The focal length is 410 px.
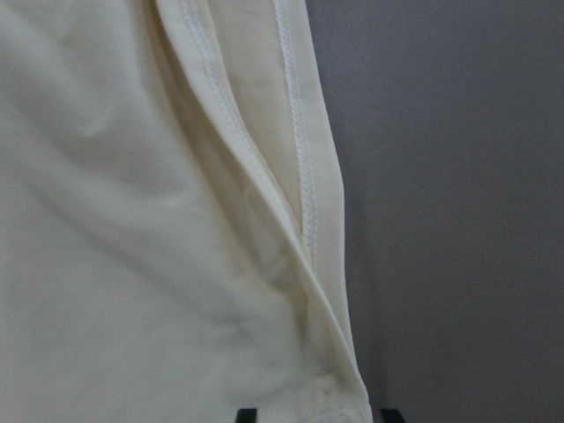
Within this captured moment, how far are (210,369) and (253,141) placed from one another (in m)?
0.104

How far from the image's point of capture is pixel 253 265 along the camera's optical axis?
7.16 inches

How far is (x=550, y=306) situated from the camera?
208mm

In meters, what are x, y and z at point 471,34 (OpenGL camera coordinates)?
(0.110, 0.102, -0.236)

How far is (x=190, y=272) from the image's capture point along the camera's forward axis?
0.576ft

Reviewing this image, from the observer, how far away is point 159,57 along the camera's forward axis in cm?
19.5

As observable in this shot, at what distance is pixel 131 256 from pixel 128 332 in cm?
3.2

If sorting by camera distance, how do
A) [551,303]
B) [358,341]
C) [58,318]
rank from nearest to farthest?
1. [58,318]
2. [358,341]
3. [551,303]

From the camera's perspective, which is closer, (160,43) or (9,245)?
(9,245)

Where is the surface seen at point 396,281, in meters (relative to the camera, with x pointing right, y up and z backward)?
(0.054, -0.034, -0.196)

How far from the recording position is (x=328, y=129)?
0.671ft

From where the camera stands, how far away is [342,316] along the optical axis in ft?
0.597

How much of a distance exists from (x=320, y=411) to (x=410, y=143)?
0.137 m

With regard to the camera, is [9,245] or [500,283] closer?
[9,245]

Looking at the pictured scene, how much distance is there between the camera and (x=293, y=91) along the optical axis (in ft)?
0.674

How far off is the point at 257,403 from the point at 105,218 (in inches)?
4.03

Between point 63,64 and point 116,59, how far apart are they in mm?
23

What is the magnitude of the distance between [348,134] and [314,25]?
6.3 cm

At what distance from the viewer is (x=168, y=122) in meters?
0.189

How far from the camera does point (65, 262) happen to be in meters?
0.170

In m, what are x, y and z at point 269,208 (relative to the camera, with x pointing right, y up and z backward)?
(-0.006, 0.001, -0.182)

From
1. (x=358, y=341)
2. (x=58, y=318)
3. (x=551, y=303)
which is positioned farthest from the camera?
(x=551, y=303)

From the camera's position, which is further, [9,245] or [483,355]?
[483,355]
